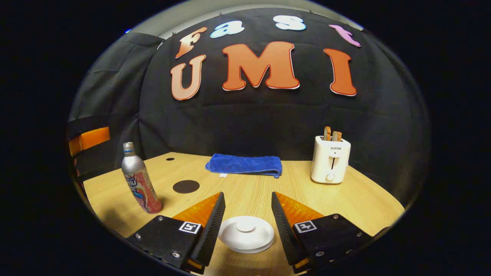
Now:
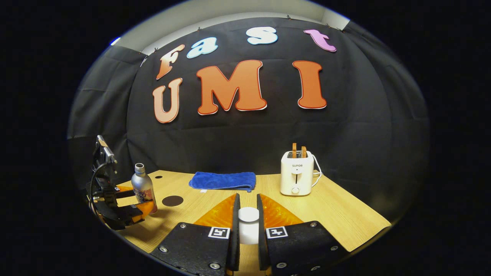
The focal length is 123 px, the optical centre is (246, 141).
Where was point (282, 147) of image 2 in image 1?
[310, 132]
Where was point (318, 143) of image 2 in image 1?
[346, 131]
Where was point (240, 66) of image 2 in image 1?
[271, 46]
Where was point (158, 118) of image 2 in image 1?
[175, 95]
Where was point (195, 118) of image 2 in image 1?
[218, 95]
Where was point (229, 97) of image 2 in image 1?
[259, 74]
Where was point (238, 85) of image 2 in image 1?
[269, 63]
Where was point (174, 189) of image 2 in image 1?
[188, 173]
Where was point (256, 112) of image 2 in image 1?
[287, 91]
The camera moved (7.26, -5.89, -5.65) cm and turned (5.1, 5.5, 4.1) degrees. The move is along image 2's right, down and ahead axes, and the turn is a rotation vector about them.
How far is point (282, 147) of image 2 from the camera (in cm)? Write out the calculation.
In image 1: (310, 132)
Lens distortion: too large to triangulate
Depth by eye ≈ 59.7 cm
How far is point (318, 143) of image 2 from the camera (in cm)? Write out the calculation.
In image 1: (346, 131)
Lens distortion: too large to triangulate
Depth by eye ≈ 55.8 cm
